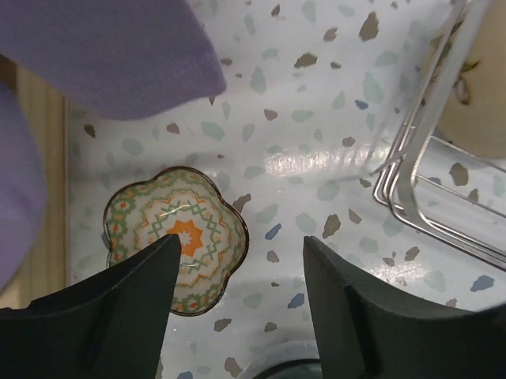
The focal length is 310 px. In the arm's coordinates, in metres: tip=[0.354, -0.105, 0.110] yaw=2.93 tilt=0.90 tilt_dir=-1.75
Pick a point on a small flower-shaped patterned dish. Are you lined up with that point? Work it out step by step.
Small flower-shaped patterned dish: at (182, 203)
Where the gripper would land if lowered straight down: (247, 233)
Offset right in the image ≈ -0.052 m
Offset up in the image ≈ 0.020 m
Image right, in the arm's axes = (cos(yaw), sin(yaw)) = (cos(2.93), sin(2.93)) = (-0.978, 0.210)
Image up, in the arm's axes = (-sin(yaw), cos(yaw)) = (-0.210, -0.978)
Move = offset right × image right + offset up × image up = -0.052 × (-0.978, 0.210) + 0.020 × (-0.210, -0.978) = (0.047, -0.030) m
Goal = tip + move = (0.354, -0.105) + (0.047, -0.030) = (0.401, -0.135) m
Length of the move = √(0.047² + (-0.030)²) = 0.056 m
Lined up (within 0.02 m)? 0.056 ≥ 0.02, so no
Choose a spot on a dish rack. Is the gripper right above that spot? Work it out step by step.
Dish rack: at (464, 221)
Where the gripper would land if lowered straight down: (247, 233)
Offset right in the image ≈ 0.170 m
Offset up in the image ≈ 0.007 m
Image right, in the arm's axes = (cos(yaw), sin(yaw)) = (cos(2.93), sin(2.93)) = (-0.978, 0.210)
Image up, in the arm's axes = (-sin(yaw), cos(yaw)) = (-0.210, -0.978)
Move = offset right × image right + offset up × image up = 0.170 × (-0.978, 0.210) + 0.007 × (-0.210, -0.978) = (-0.168, 0.029) m
Goal = tip + move = (0.354, -0.105) + (-0.168, 0.029) = (0.186, -0.076) m
Length of the move = √((-0.168)² + 0.029²) = 0.170 m
Lined up (within 0.02 m)? 0.170 ≥ 0.02, so no
